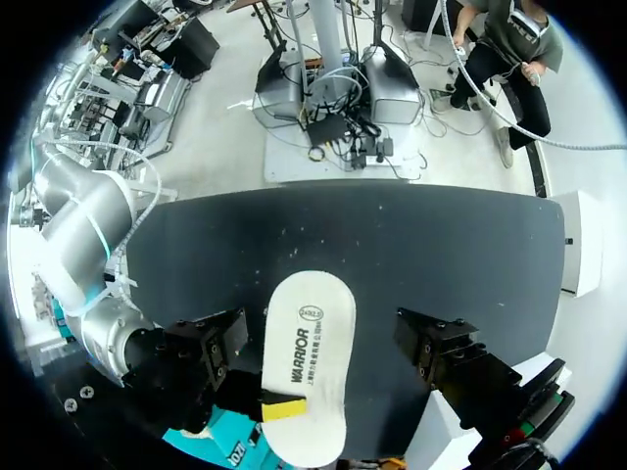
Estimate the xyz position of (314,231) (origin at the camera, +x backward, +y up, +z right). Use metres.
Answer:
(-0.317, 0.014, -0.006)

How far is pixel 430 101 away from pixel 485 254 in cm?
117.2

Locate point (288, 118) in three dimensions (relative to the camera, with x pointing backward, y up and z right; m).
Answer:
(-0.909, 0.613, -0.155)

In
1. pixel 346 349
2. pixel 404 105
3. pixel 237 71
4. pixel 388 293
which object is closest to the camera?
pixel 346 349

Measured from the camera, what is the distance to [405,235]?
0.295m

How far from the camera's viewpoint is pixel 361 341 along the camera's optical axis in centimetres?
30.8

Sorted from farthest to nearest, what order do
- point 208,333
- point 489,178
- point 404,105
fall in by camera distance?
point 489,178
point 404,105
point 208,333

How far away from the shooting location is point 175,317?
0.376 m

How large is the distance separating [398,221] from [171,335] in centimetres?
30.3

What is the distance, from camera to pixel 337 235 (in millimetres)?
312

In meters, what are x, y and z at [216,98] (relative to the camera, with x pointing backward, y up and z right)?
(-1.180, 1.104, -0.802)

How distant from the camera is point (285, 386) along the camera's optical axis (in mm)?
138

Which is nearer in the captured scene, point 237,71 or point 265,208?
point 265,208

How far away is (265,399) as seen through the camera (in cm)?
12.6

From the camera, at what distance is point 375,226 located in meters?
0.303

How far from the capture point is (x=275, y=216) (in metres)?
0.328

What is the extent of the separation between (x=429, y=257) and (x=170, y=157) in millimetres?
1791

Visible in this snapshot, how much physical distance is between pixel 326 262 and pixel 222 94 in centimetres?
162.1

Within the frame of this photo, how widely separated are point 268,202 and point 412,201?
9.04 inches

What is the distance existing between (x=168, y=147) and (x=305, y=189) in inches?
65.34

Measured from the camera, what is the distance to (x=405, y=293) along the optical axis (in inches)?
11.65

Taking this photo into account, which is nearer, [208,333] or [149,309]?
[208,333]
